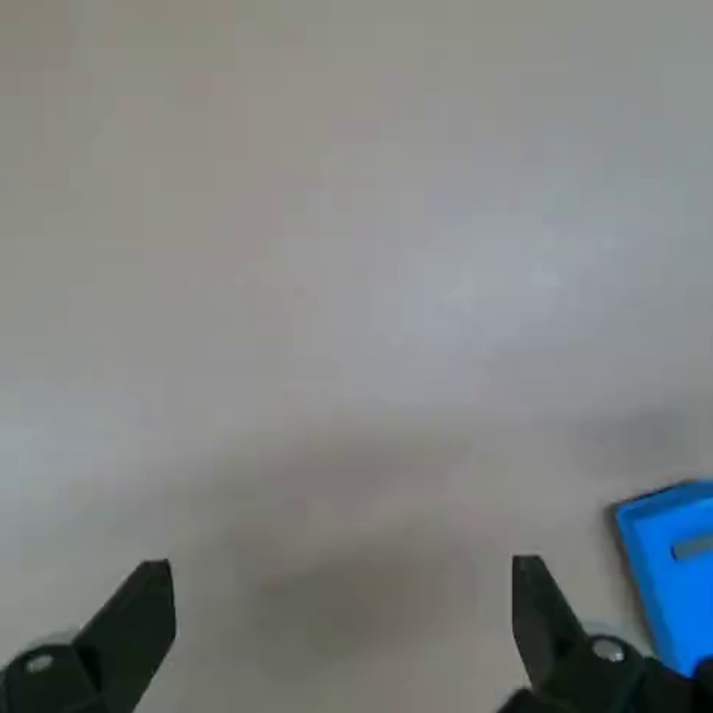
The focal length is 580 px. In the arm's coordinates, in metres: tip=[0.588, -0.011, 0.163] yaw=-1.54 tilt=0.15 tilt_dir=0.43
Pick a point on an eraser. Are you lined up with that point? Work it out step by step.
Eraser: at (704, 571)
Spot straight below the gripper: (382, 467)
Gap right in the image ≈ 0.156 m
Gap up in the image ≈ -0.046 m
Image right, in the arm's axes = (cos(yaw), sin(yaw)) = (cos(-1.54), sin(-1.54)) = (0.031, -1.000)
Image up, in the arm's axes = (-sin(yaw), cos(yaw)) = (1.000, 0.031)
Move = gap right * image right + gap up * image up = 0.156 * (0.031, -1.000) + (-0.046) * (1.000, 0.031) = (-0.041, -0.157) m
New position = tip + move = (0.588, -0.011) + (-0.041, -0.157) = (0.547, -0.168) m
Length of the move = sqrt((-0.041)^2 + (-0.157)^2) = 0.162 m
Lined up (within 0.02 m)? 0.162 >= 0.02, so no
